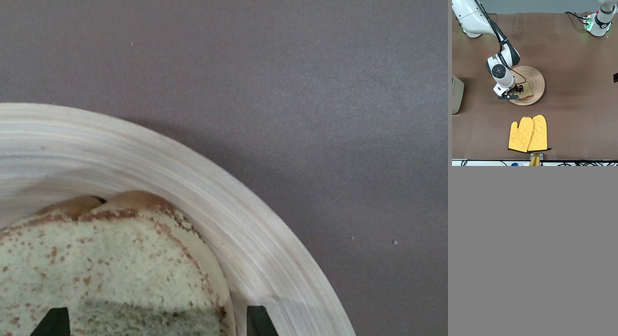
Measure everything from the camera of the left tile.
The in-plane displacement between the gripper axis and the plate near <17, 145> amounts to 0.056 m to the left and 0.077 m up.
To center the bread near <65, 279> on the tool axis, the gripper moves 0.038 m to the left and 0.021 m up.
